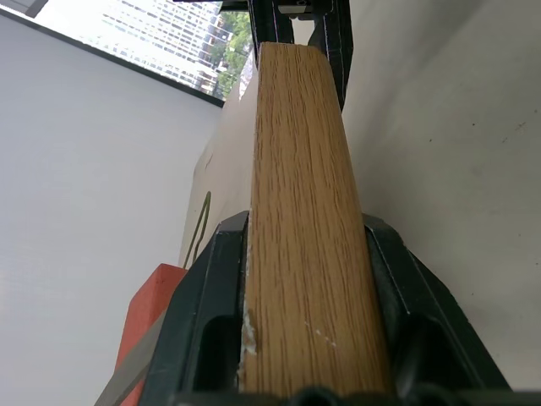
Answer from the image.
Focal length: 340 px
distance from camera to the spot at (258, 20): 13.6 centimetres
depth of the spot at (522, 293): 9.7 centimetres
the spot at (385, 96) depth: 18.5 centimetres
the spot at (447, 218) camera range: 13.1 centimetres
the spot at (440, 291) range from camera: 6.2 centimetres
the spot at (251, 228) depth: 6.9 centimetres
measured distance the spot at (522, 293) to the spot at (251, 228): 8.6 centimetres
